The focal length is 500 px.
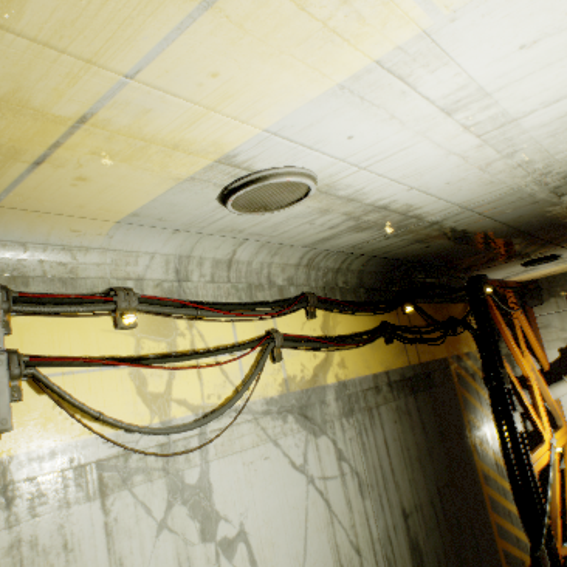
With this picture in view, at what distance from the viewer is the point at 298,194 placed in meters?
4.37

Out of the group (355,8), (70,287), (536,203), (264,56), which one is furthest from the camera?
(536,203)

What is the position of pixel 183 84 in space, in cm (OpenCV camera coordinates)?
(-54, -105, 257)

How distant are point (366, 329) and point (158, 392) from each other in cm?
422

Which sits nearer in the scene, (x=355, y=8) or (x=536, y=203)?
(x=355, y=8)

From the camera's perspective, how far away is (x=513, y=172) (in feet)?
17.2

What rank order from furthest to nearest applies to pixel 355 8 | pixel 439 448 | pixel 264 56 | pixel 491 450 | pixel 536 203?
1. pixel 491 450
2. pixel 439 448
3. pixel 536 203
4. pixel 264 56
5. pixel 355 8

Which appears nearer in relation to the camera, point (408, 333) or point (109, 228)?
point (109, 228)

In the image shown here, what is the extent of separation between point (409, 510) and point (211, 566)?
398cm

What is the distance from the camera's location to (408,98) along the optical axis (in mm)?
3260

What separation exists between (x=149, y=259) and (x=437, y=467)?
20.9 ft

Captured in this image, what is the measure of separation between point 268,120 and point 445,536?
25.0 feet

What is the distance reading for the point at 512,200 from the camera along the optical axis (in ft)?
20.8

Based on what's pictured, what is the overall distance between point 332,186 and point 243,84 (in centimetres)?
196

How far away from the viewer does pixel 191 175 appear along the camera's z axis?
3678 mm

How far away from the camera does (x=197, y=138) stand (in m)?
3.16

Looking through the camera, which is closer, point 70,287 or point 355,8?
point 355,8

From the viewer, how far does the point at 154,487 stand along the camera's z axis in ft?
14.2

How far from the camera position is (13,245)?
3795mm

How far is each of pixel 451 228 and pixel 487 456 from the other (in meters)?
5.64

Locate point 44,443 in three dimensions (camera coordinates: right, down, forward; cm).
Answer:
(-185, 124, 367)

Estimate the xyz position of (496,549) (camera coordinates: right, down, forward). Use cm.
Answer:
(388, 491, 956)

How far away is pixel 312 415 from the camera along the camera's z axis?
6.35 m
